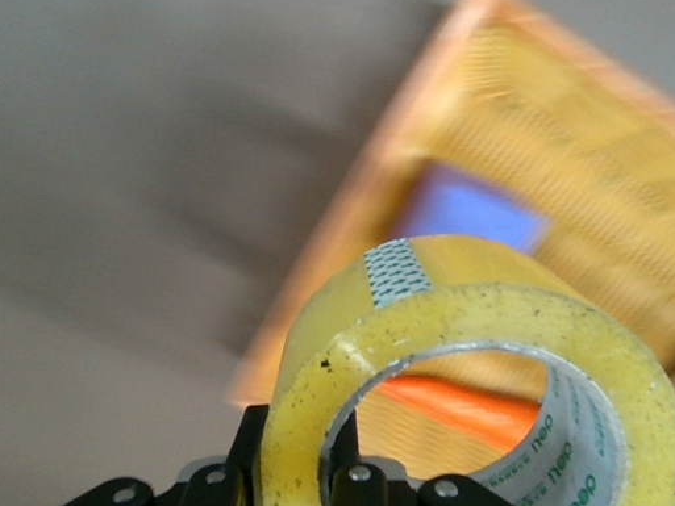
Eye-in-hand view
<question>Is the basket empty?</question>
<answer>No, the basket has a blue item and an orange item in it.</answer>
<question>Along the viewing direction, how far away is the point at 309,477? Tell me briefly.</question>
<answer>Roughly 13 centimetres.</answer>
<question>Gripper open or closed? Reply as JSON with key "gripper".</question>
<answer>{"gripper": "closed"}</answer>
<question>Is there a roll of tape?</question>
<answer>Yes, there is a roll of tape.</answer>
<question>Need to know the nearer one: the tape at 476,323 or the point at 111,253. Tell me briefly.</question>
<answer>the tape at 476,323</answer>
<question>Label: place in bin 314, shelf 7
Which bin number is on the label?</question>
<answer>The label says bin 314.</answer>
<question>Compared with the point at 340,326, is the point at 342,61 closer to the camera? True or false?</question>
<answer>false</answer>
